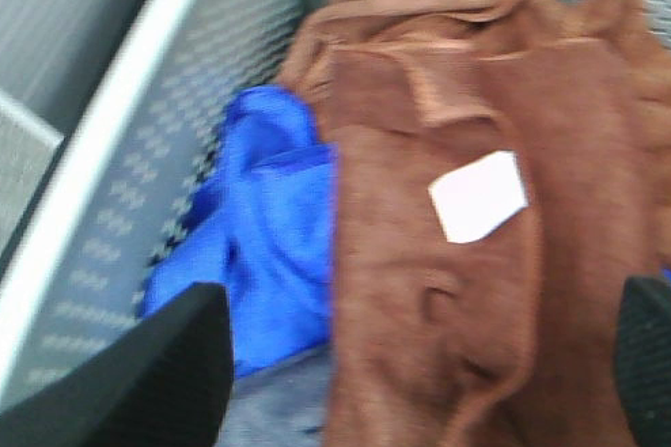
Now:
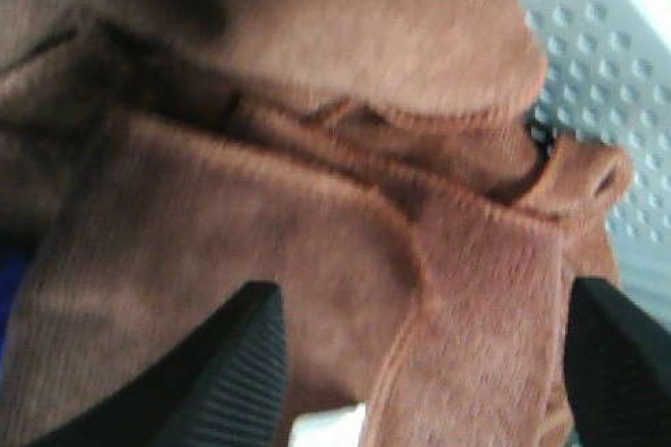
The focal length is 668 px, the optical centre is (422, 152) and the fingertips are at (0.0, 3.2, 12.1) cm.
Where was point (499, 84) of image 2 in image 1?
out of view
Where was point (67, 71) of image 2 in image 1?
[335, 54]
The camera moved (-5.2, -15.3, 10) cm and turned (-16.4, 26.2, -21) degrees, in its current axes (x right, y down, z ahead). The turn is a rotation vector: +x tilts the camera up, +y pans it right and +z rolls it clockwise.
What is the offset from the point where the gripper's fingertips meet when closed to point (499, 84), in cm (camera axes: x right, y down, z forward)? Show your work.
Same point in image 1: out of view, so can't triangulate
Depth by eye ≈ 15.9 cm
Right of the camera = (x - centre x) · depth / focal length = (499 - 422) · 15.9 / 668 = 1.8 cm
Down from the camera = (y - centre y) · depth / focal length = (84 - 152) · 15.9 / 668 = -1.6 cm
From the fingertips = (right, down, depth) - fingertips = (1.8, -1.6, 15.9) - (0.0, 3.2, 12.1) = (1.8, -4.8, 3.8) cm
Between the fingers? no
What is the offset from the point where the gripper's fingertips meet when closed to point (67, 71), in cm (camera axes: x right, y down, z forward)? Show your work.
Same point in image 1: (335, 54)
Lens distortion: small
Without the rotation = (335, 54) rotated by (16.4, -26.2, 21) degrees = (54, -294)
Parallax in y = -294 - 71 = -365 px
Pixels from centre = -294 - 152 = -446 px
Depth = (focal length · move down - pixels from centre · move ahead) / parallax = (668 · (-15.3) - (-446) · 10) / (-365) = (-10220.4 - (-4460)) / (-365) = -5760.4 / (-365) = 15.8 cm
Right of the camera = (x - centre x) · depth / focal length = (67 - 422) · 15.8 / 668 = -8.4 cm
Down from the camera = (y - centre y) · depth / focal length = (71 - 152) · 15.8 / 668 = -1.9 cm
From the fingertips = (right, down, depth) - fingertips = (-8.4, -1.9, 15.8) - (0.0, 3.2, 12.1) = (-8.4, -5.1, 3.7) cm
Between the fingers? no
